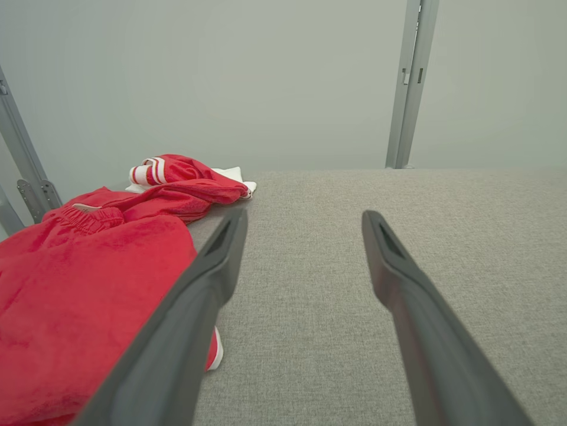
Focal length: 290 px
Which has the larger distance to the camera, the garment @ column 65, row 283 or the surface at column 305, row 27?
The surface at column 305, row 27 is the more distant one.
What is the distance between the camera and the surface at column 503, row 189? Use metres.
Close to 0.396 m.
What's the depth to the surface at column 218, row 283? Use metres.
The depth is 0.080 m.
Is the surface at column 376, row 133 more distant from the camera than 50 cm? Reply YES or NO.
YES
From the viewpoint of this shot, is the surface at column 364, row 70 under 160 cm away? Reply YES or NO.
YES
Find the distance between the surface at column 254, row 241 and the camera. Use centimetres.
Somewhere near 31.4 cm.
